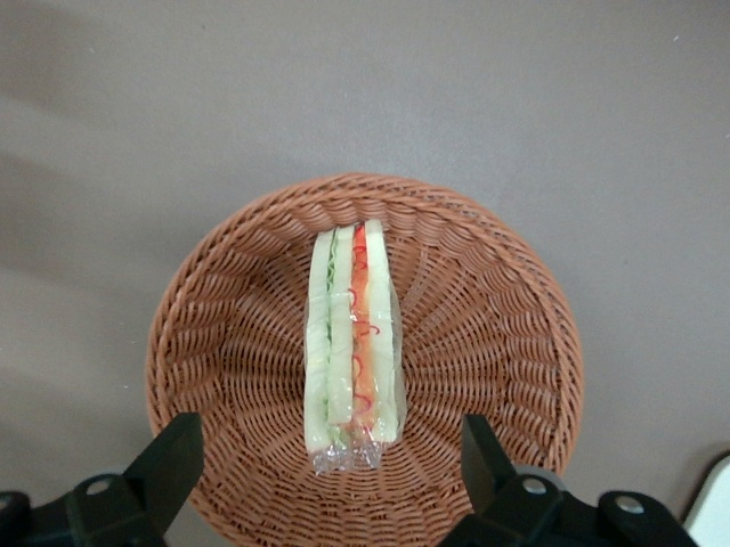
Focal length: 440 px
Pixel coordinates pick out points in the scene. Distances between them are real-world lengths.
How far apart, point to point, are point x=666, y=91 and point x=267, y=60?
Roughly 28.7 cm
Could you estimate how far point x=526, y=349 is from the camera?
Roughly 31.4 cm
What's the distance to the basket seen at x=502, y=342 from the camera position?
Roughly 33.3 cm
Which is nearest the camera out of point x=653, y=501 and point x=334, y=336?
Point x=653, y=501
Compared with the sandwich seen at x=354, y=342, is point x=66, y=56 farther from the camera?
Yes
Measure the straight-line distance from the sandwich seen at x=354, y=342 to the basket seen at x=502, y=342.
Roughly 14.2 cm
